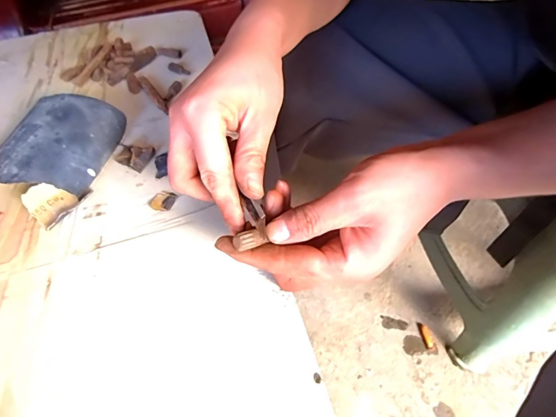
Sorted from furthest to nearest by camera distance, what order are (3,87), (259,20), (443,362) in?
(443,362) → (3,87) → (259,20)

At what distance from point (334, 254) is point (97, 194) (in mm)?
216

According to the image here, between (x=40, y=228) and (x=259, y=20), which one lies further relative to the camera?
(x=40, y=228)

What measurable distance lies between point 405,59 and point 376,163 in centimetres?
30.8

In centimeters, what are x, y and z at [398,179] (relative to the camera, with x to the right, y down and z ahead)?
(6.7, -1.7, 20.8)

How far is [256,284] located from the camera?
26.6 cm

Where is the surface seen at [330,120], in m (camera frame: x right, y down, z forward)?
(0.071, -0.123, 0.494)

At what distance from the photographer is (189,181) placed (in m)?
0.24

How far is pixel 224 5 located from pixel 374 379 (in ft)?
2.93

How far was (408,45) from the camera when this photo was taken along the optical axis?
1.473ft

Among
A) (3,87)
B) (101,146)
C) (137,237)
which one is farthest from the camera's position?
(3,87)

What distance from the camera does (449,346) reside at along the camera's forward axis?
0.68 m

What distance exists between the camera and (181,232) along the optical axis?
28.8 centimetres

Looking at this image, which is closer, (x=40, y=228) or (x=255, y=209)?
(x=255, y=209)

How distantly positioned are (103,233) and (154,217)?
0.141 ft

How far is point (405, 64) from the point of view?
455 mm

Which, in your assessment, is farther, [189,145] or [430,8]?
[430,8]

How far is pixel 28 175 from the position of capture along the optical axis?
27.3 centimetres

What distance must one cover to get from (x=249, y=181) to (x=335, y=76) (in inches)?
12.46

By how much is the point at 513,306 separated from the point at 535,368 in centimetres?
19.3

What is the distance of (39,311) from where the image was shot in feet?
0.81

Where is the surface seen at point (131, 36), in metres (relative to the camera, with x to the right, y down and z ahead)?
(-0.203, -0.238, 0.459)

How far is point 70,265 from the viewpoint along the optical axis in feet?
0.87
